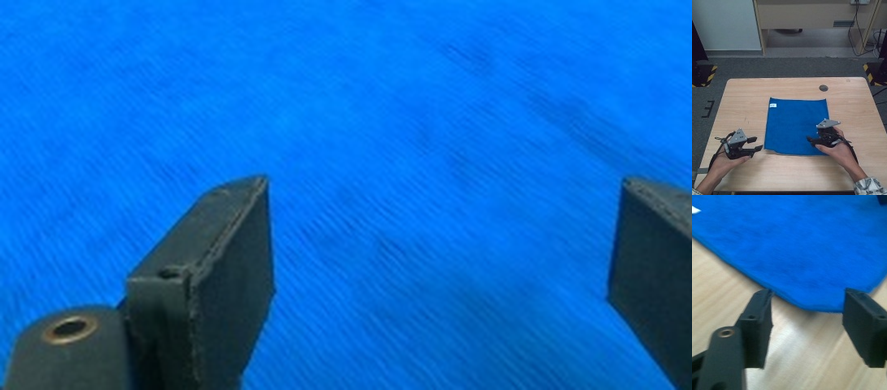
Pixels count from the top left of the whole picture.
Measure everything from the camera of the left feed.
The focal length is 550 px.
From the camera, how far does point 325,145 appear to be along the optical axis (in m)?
0.158

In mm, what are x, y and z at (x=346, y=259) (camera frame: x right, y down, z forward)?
(0, 16, 140)

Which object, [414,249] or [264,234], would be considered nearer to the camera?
[264,234]

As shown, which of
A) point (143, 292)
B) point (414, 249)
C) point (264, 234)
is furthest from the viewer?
point (414, 249)

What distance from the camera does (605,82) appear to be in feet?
0.520

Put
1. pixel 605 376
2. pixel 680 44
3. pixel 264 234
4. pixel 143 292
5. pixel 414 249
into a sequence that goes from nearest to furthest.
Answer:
1. pixel 143 292
2. pixel 264 234
3. pixel 605 376
4. pixel 414 249
5. pixel 680 44

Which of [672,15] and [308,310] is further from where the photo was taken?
[672,15]

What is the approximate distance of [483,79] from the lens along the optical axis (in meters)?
0.164

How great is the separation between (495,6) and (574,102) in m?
0.046

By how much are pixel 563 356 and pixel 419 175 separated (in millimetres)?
58

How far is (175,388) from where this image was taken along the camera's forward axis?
0.233 ft

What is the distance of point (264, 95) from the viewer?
0.170 m

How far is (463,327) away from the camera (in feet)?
0.421

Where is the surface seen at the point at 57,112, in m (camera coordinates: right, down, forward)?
(-0.088, -0.025, 0.176)

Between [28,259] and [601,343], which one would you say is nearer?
[601,343]

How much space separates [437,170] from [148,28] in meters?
0.111

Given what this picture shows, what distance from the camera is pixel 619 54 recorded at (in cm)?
16.3

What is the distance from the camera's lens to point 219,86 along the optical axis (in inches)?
6.82

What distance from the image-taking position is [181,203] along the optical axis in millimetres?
154

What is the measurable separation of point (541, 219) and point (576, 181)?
1.6cm

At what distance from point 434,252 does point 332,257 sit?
0.084 feet

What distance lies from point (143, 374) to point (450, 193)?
96 millimetres

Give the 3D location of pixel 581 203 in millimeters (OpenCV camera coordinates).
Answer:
(62, 2, 140)
